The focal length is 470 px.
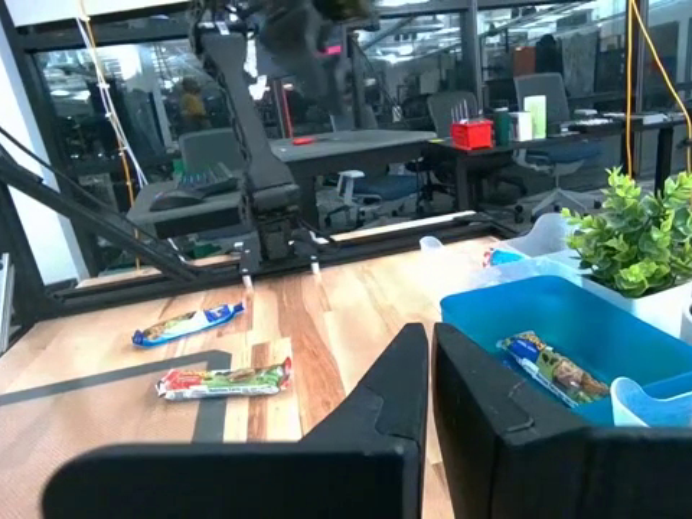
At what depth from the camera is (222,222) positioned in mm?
1128

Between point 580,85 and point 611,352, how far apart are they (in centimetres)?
399.9

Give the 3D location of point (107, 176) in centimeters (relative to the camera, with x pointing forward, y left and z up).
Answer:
(367.9, 179.8, 62.8)

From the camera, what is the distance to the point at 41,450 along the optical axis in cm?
41.8

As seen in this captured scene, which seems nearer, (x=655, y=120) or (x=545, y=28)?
(x=655, y=120)

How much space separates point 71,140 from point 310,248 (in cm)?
353.5

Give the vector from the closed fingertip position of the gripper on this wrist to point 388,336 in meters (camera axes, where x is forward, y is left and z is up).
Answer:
(0.407, -0.028, -0.066)

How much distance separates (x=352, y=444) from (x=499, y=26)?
4.15 m

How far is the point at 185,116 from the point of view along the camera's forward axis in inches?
139.58

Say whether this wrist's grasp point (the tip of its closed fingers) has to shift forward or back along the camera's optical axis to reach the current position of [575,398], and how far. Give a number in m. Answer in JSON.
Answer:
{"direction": "forward", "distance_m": 0.242}

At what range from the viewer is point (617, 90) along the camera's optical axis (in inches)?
144.69

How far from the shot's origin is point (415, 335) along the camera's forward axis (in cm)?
9.5

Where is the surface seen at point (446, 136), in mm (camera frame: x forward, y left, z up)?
(2944, -642, 786)

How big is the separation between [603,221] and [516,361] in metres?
0.15

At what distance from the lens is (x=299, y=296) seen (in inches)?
26.21

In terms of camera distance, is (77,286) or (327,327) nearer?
(327,327)

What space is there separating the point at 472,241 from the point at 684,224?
436mm

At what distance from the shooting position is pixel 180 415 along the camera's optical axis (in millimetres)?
435

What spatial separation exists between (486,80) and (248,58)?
3.32m

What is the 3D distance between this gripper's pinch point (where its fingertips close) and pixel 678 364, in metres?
0.29

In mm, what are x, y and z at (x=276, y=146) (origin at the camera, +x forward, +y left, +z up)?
(1392, 202, 331)

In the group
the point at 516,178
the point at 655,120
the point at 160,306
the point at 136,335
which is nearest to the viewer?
the point at 136,335

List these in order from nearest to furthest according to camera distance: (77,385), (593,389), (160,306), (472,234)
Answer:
(593,389) → (77,385) → (160,306) → (472,234)

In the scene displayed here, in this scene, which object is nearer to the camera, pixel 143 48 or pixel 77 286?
pixel 77 286

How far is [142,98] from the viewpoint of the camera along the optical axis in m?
3.52

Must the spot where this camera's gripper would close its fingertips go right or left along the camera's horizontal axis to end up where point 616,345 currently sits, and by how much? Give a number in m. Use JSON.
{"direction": "right", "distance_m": 0.203}

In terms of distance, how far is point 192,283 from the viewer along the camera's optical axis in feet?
2.48
